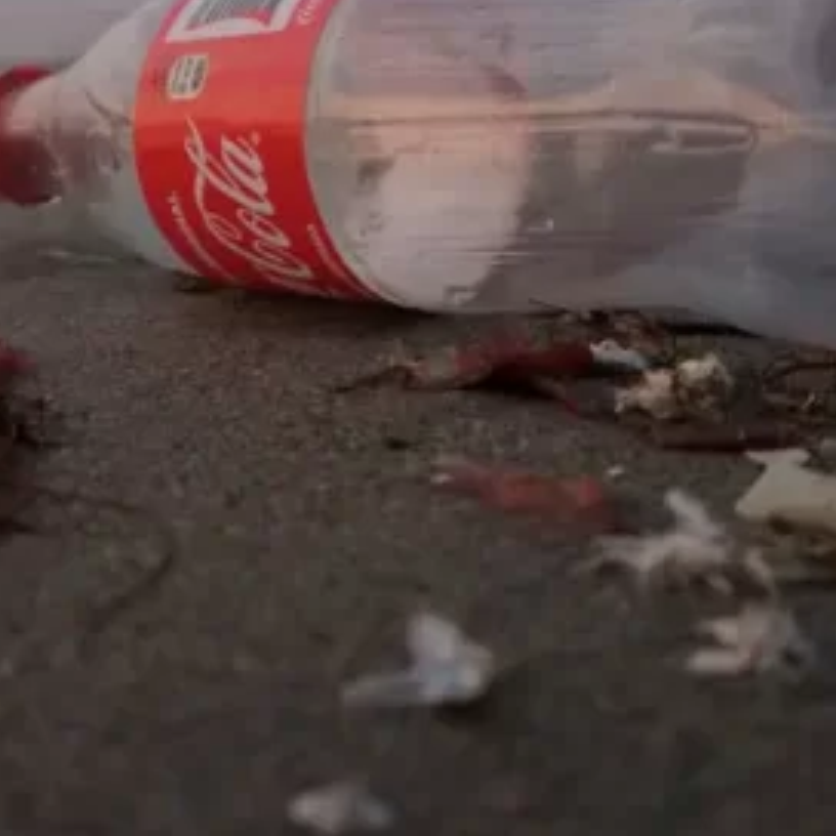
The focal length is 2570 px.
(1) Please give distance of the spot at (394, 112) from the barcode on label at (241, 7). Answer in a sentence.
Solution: The estimated distance from the barcode on label at (241, 7) to the spot at (394, 112) is 40 mm.
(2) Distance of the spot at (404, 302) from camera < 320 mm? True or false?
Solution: false
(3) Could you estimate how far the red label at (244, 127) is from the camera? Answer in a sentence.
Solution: The range from the camera to the red label at (244, 127) is 491 mm.
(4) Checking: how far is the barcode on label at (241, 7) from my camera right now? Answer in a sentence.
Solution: From the lens, the barcode on label at (241, 7) is about 513 mm away.
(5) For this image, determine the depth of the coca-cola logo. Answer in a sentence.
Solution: The distance from the camera to the coca-cola logo is 498 mm.
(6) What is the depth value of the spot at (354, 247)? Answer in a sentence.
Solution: Looking through the camera, the spot at (354, 247) is about 496 mm away.
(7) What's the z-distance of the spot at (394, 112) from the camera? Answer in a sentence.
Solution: The spot at (394, 112) sits 497 mm from the camera.
